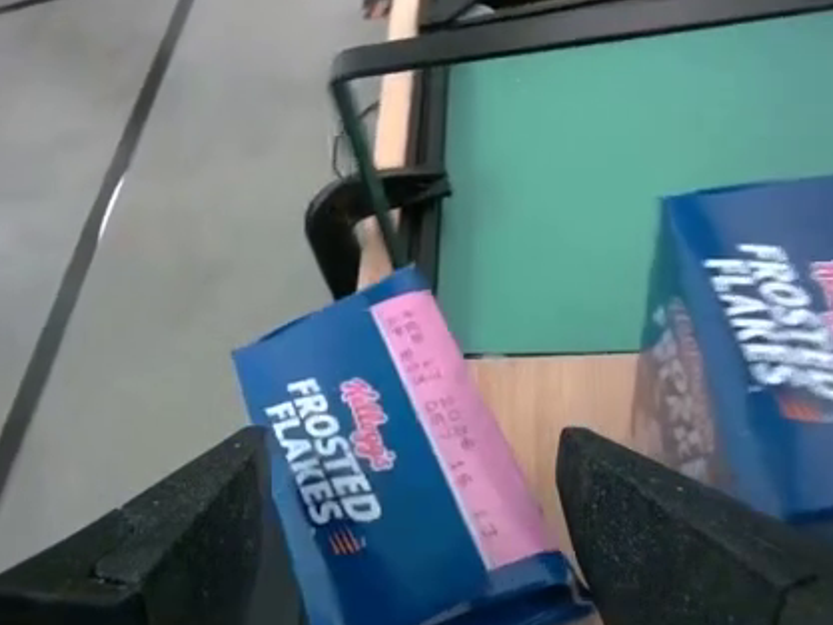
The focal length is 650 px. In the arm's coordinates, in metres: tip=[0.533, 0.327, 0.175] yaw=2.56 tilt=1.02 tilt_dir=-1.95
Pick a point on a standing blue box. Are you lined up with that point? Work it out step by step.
Standing blue box: at (832, 318)
Spot straight below the gripper: (419, 458)
Error right in the image ~ 0.067 m
Error up in the image ~ 0.012 m
Image right, in the arm's axes = (cos(yaw), sin(yaw)) = (cos(2.56), sin(2.56)) = (-0.836, 0.549)
Image up, in the arm's axes = (-sin(yaw), cos(yaw)) = (-0.549, -0.836)
Move = error right * image right + error up * image up = 0.067 * (-0.836, 0.549) + 0.012 * (-0.549, -0.836) = (-0.063, 0.027) m
New position = tip + move = (0.533, 0.327) + (-0.063, 0.027) = (0.470, 0.354) m
Length of the move = sqrt((-0.063)**2 + 0.027**2) = 0.069 m
Lined up (within 0.02 m)? 0.069 >= 0.02, so no
